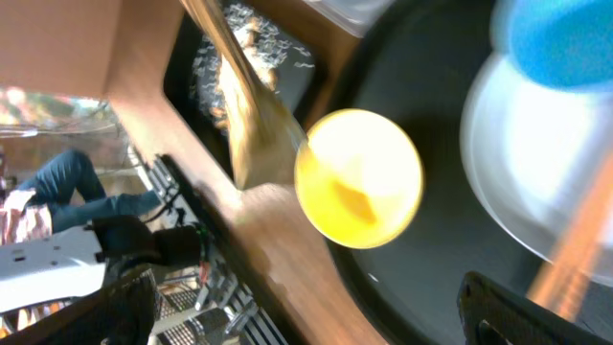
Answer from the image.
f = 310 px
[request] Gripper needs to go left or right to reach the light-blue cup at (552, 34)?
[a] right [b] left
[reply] a
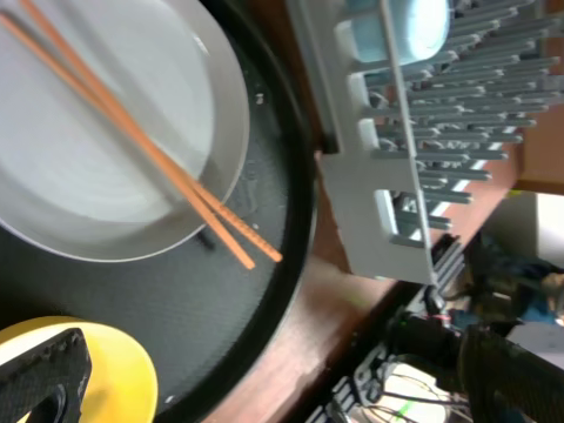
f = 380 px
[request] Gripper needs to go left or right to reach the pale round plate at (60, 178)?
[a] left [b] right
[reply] a
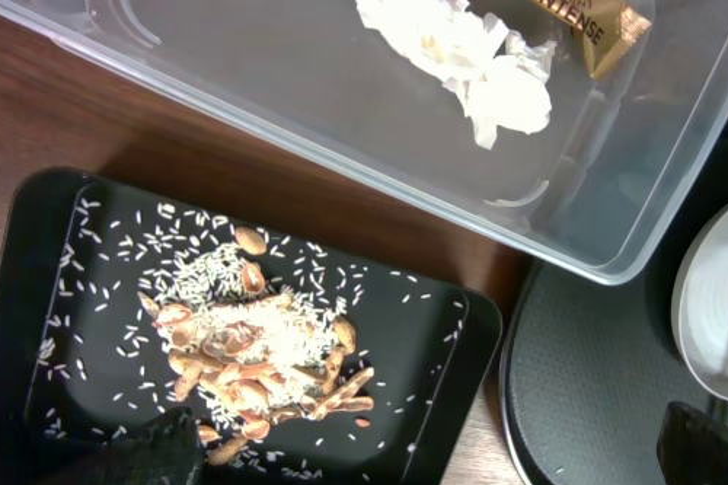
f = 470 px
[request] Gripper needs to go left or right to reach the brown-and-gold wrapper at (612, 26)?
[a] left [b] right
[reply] b
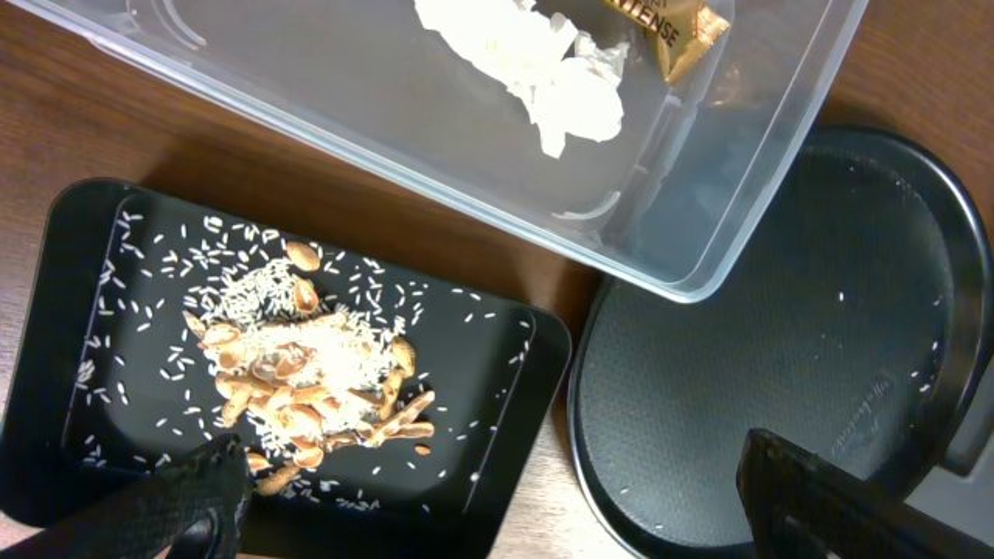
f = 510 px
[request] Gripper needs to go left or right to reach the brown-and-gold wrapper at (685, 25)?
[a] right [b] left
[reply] a
